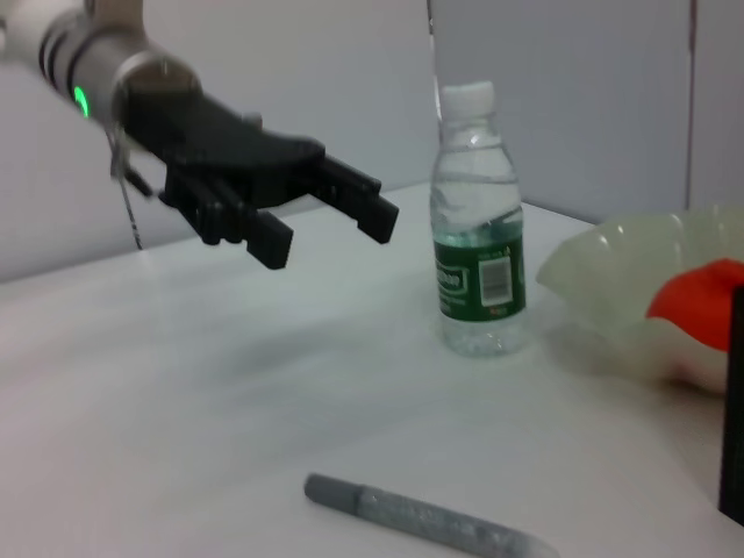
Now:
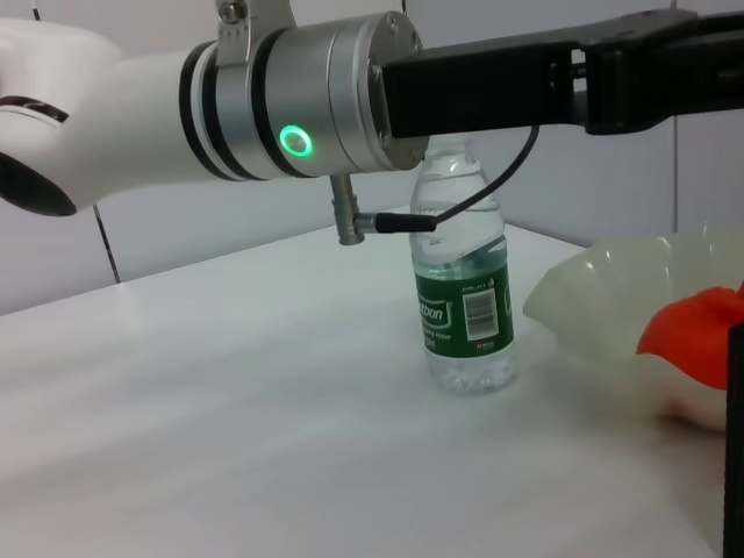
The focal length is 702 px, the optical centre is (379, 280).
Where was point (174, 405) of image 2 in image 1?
[200, 362]
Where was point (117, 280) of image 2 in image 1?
[140, 248]
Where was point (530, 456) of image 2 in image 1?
[539, 414]
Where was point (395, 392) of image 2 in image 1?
[411, 354]
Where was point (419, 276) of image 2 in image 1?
[437, 242]
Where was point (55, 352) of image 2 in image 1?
[84, 313]
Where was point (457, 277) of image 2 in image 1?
[473, 244]
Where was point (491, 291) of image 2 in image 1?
[506, 259]
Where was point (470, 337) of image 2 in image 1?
[484, 303]
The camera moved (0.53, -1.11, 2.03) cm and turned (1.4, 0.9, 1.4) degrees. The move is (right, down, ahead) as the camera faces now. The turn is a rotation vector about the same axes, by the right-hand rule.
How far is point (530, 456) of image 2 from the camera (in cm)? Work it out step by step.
Match in image 1: (539, 414)
Lens distortion: small
Corrected for the turn = (539, 414) rotated by (-1.4, -0.9, -1.4) degrees = (532, 428)
Parallax in y = 428 − 456 = -28 px
Pixels from centre = 428 − 280 = 148 px
Depth = (focal length × move down − pixels from centre × move ahead) ÷ parallax = (702 × (-1.11) − 148 × 2.03) ÷ (-28) = (-779.22 − 300.44) ÷ (-28) = -1079.66 ÷ (-28) = 38.6 cm
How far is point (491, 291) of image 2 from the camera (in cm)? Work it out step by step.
Match in image 1: (506, 259)
Lens distortion: small
Corrected for the turn = (506, 259) rotated by (-1.4, -0.9, -1.4) degrees = (494, 273)
Parallax in y = 273 − 291 = -18 px
Pixels from centre = 273 − 280 = -7 px
Depth = (focal length × move down − pixels from centre × move ahead) ÷ parallax = (702 × (-1.11) − (-7) × 2.03) ÷ (-18) = (-779.22 − (-14.21)) ÷ (-18) = -765.01 ÷ (-18) = 42.5 cm
